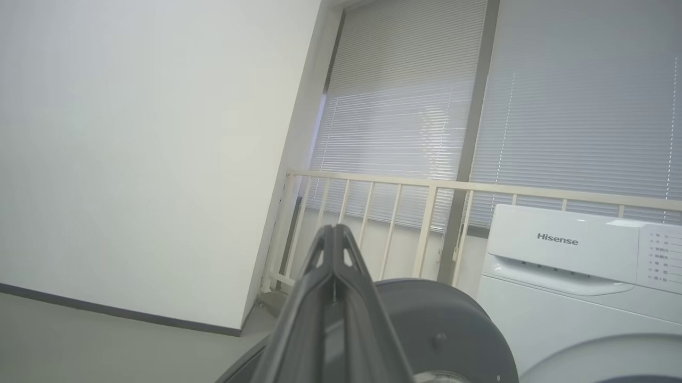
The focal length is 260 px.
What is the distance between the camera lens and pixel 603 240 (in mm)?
359

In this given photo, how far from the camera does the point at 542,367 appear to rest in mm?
365

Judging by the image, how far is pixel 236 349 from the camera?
1.13m

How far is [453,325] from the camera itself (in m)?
0.26

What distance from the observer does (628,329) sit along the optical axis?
12.45 inches
